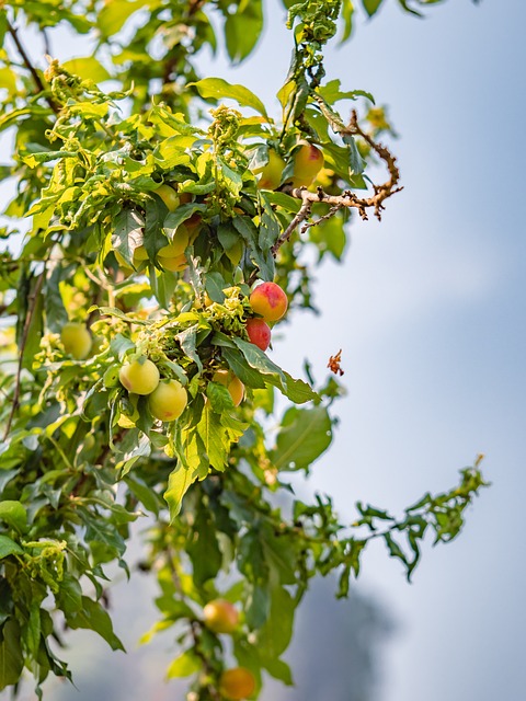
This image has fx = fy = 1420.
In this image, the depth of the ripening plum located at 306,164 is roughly 131.3 centimetres.
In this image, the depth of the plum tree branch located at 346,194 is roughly 119.1 centimetres.
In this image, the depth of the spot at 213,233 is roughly 122.9 centimetres.
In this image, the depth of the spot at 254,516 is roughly 173.9 centimetres.
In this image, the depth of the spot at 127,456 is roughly 119.0 centimetres.
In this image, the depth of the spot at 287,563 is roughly 170.4 centimetres.
